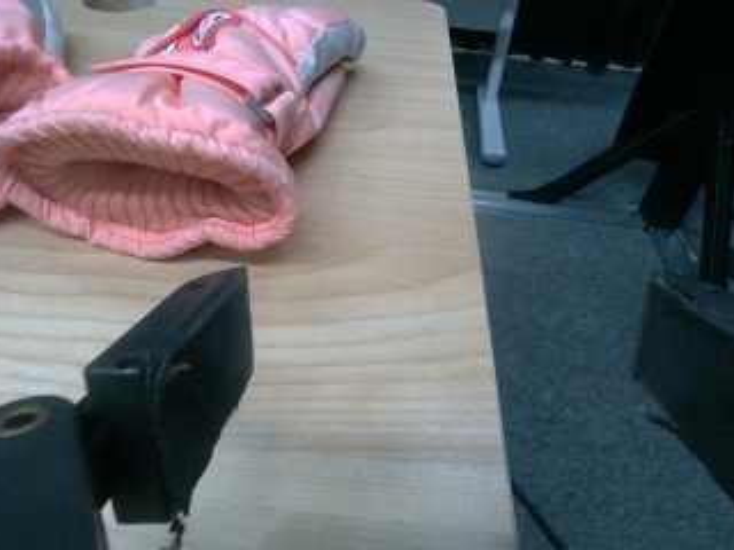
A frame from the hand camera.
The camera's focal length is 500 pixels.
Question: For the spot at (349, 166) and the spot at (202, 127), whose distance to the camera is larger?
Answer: the spot at (349, 166)

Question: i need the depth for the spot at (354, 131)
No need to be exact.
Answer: approx. 25 centimeters

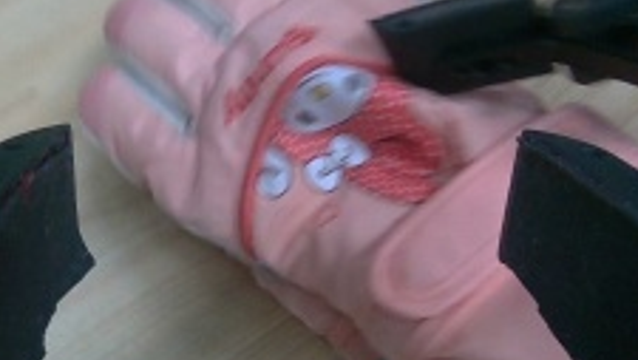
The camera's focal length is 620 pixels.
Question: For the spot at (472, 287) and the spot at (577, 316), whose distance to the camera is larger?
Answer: the spot at (472, 287)

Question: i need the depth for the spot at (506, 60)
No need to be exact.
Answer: approx. 15 centimeters

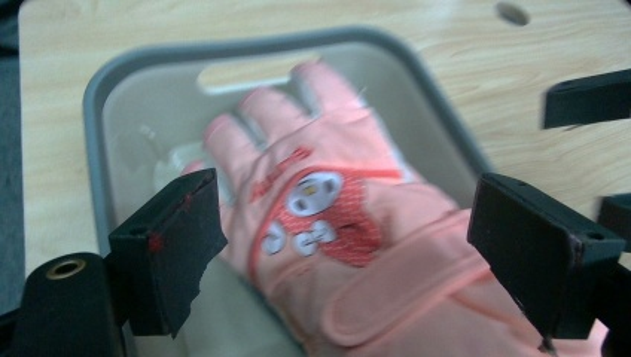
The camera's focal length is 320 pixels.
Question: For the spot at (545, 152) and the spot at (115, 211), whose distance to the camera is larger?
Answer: the spot at (545, 152)

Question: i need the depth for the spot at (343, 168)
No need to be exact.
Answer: approx. 13 centimeters

